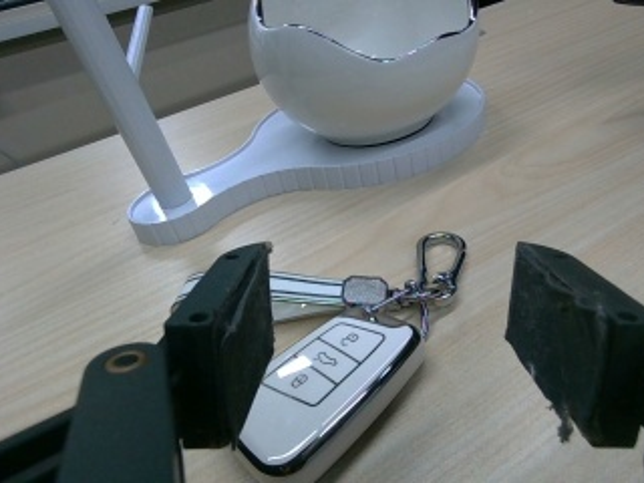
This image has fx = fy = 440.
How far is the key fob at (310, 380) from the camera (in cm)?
14.8
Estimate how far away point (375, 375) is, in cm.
13.6
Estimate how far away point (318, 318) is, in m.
0.176
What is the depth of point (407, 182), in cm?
25.4
